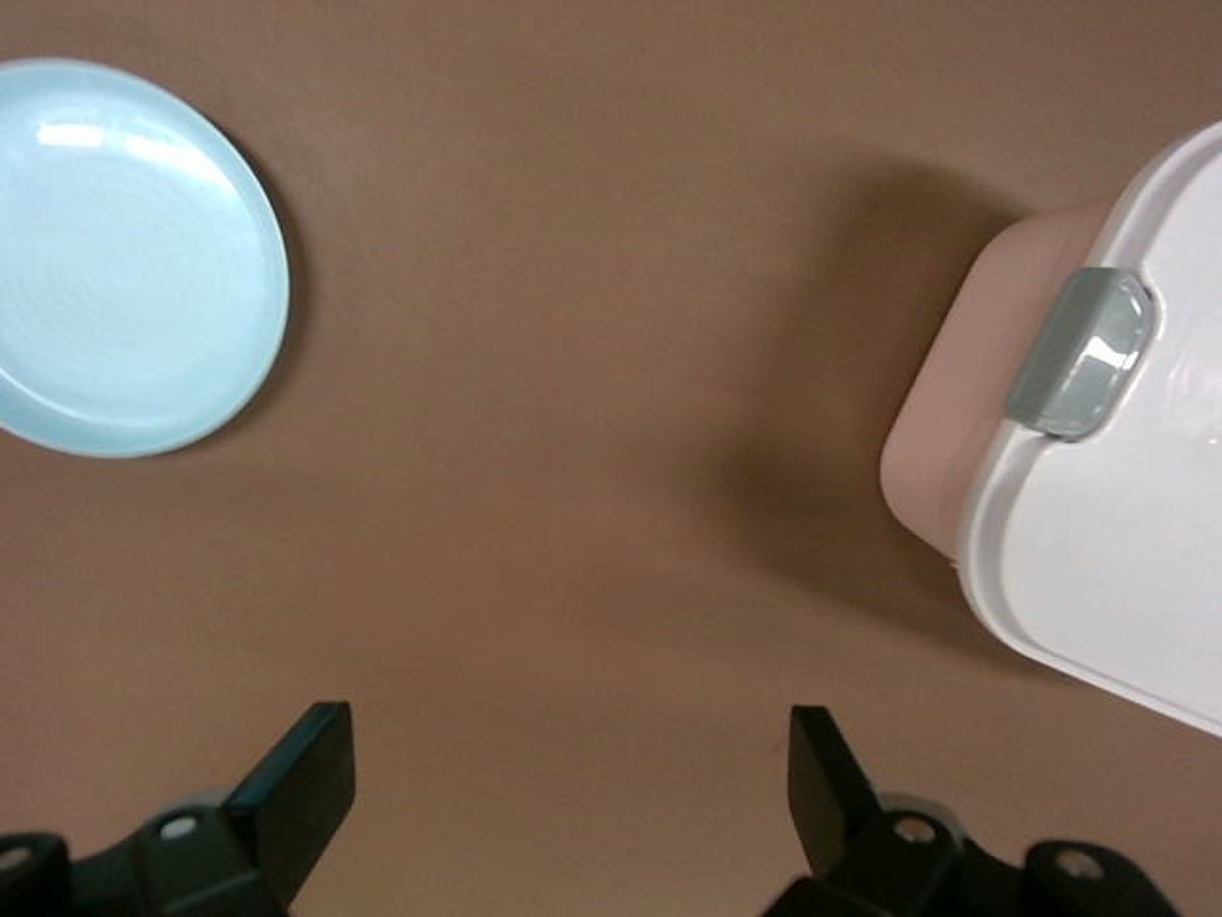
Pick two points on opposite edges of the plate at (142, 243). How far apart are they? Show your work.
Actual size ≈ 18.1 cm
Edges: (144, 81), (144, 453)
Size in pixels = 453 - 81 = 372 px
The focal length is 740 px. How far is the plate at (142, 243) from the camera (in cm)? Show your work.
Depth = focal length × actual size / size in pixels = 740 × 18.1 / 372 = 36.0 cm
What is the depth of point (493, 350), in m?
0.407
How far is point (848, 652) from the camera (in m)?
0.472
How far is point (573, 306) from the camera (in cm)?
40.7
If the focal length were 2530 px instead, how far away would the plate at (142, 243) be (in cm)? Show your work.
Depth = focal length × actual size / size in pixels = 2530 × 18.1 / 372 = 123.1 cm
